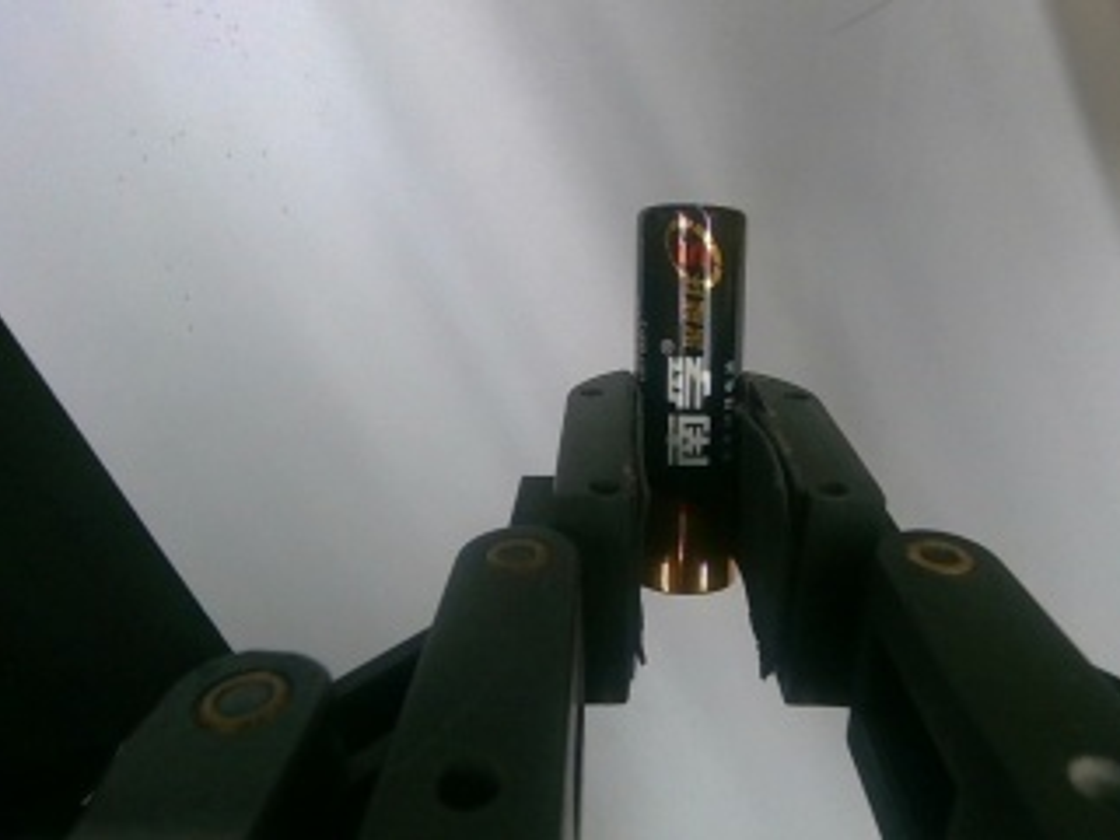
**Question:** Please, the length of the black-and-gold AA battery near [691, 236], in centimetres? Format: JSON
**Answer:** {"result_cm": 5.3}

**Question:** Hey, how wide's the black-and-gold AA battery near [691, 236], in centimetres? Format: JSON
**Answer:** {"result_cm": 1.3}

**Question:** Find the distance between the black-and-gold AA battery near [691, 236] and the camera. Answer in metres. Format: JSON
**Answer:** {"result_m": 0.098}

